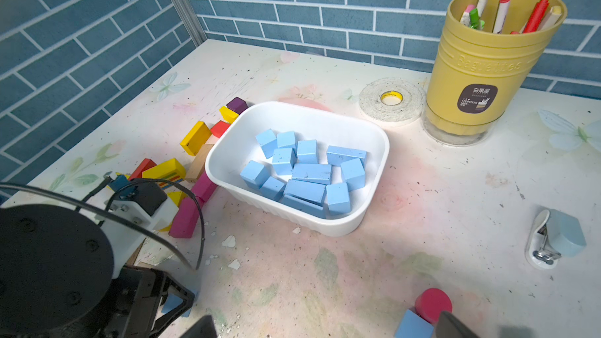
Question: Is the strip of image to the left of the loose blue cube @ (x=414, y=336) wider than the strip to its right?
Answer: yes

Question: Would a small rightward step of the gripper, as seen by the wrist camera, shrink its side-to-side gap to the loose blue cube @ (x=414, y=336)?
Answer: yes

